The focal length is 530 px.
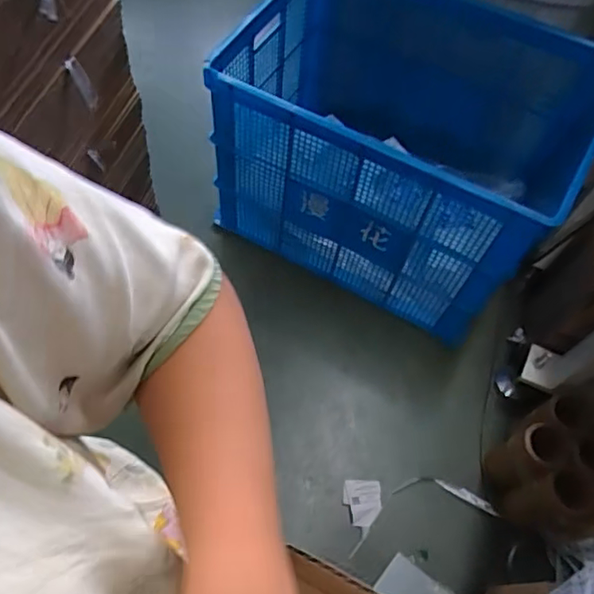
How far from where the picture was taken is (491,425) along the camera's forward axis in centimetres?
129.1

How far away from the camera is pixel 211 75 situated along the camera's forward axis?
44.53 inches

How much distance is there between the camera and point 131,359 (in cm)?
25.3

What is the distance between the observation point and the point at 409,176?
110.3 centimetres

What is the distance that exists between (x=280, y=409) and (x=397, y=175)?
60.7cm

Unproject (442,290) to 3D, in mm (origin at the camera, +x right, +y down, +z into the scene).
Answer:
(335, -8, 1288)

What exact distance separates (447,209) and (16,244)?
1.024 metres

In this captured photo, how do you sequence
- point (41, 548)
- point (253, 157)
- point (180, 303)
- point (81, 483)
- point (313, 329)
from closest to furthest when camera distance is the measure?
point (41, 548) → point (81, 483) → point (180, 303) → point (253, 157) → point (313, 329)

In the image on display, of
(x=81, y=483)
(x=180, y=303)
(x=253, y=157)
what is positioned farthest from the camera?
(x=253, y=157)

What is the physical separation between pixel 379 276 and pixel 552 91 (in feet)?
2.020

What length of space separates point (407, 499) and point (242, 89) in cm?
95.6

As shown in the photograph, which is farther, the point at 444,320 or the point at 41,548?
the point at 444,320

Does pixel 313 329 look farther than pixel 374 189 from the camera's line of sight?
Yes

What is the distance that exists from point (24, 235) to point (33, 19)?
569mm

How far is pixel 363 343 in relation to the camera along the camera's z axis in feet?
4.616

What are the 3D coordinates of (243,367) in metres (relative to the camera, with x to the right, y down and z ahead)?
(-0.029, 0.038, 0.275)

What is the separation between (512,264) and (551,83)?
550mm

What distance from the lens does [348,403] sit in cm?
132.2

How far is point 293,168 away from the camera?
4.152 feet

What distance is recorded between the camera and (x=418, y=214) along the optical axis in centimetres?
116.2

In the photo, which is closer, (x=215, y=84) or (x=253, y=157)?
(x=215, y=84)

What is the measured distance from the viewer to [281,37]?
4.550 feet

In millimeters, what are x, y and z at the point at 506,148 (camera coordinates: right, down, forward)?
(554, -389, 1540)
